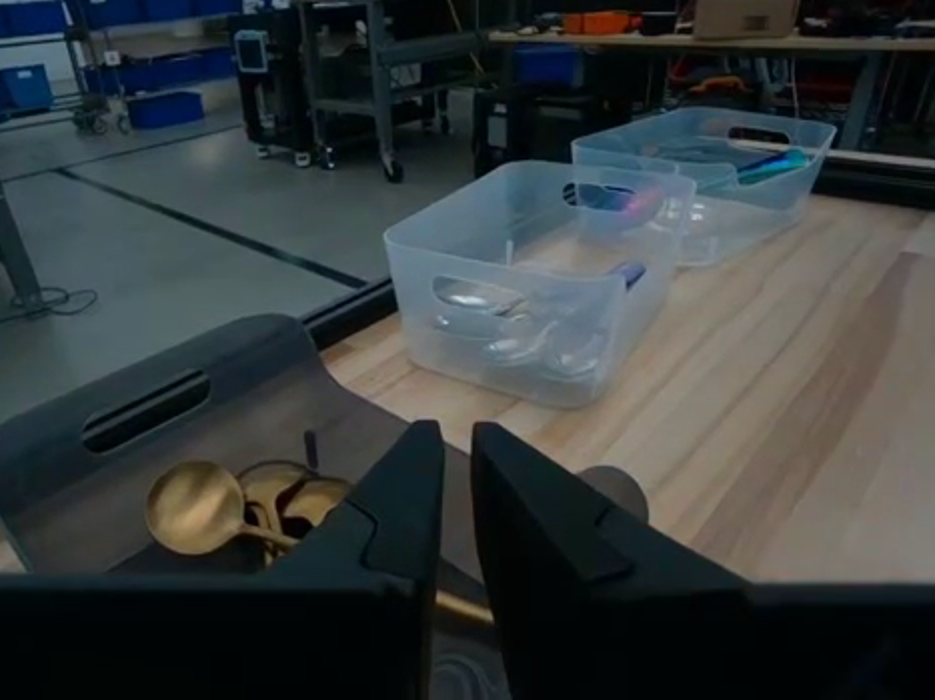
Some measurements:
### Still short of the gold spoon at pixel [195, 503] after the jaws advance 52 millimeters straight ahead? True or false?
True

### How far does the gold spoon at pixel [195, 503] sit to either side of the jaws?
Close to 96 millimeters to the left.

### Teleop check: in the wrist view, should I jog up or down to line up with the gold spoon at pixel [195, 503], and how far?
Move 93 millimeters down.

